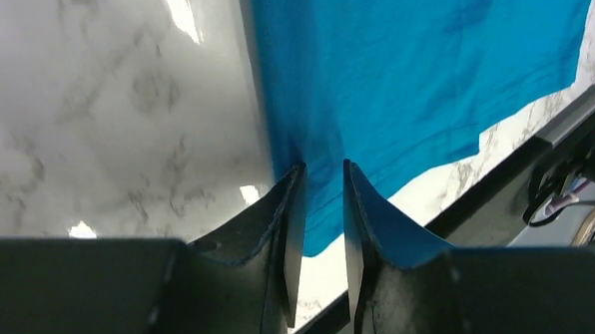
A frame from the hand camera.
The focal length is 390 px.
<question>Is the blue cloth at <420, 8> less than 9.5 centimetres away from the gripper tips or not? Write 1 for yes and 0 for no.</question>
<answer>1</answer>
